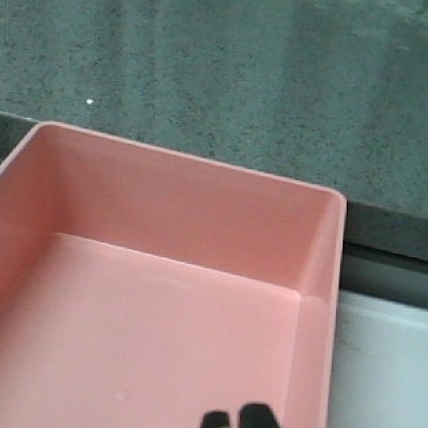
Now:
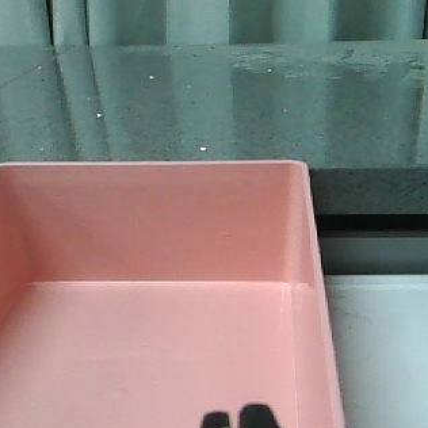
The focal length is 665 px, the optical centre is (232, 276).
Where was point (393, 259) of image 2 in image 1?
[404, 289]
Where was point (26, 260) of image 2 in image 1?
[55, 214]
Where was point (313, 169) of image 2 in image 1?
[351, 202]
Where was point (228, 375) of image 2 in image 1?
[223, 397]
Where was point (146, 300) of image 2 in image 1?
[163, 283]
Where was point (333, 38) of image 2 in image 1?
out of view
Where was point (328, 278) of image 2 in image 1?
[338, 292]
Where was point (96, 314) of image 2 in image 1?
[114, 291]
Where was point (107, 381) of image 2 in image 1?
[114, 377]
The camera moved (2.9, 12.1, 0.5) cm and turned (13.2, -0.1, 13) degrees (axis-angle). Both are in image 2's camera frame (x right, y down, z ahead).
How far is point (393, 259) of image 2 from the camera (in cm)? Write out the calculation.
In image 1: (404, 289)
Lens distortion: small
Without the rotation = (404, 289) rotated by (-13.2, 0.1, -13) degrees = (426, 403)
Disparity in y = 403 − 259 = 144 px
Pixels from centre = 403 − 276 = 127 px
Depth = (focal length × move down − pixels from centre × move ahead) ÷ disparity = (665 × 12.1 − 127 × 0.5) ÷ 144 = (8046.5 − 63.5) ÷ 144 = 7983 ÷ 144 = 55.4 cm
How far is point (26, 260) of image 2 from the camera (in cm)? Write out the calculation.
In image 1: (55, 214)
Lens distortion: small
Without the rotation = (55, 214) rotated by (-13.2, 0.1, -13) degrees = (62, 409)
Disparity in y = 409 − 260 = 149 px
Pixels from centre = 409 − 276 = 133 px
Depth = (focal length × move down − pixels from centre × move ahead) ÷ disparity = (665 × 12.1 − 133 × 0.5) ÷ 149 = (8046.5 − 66.5) ÷ 149 = 7980 ÷ 149 = 53.6 cm
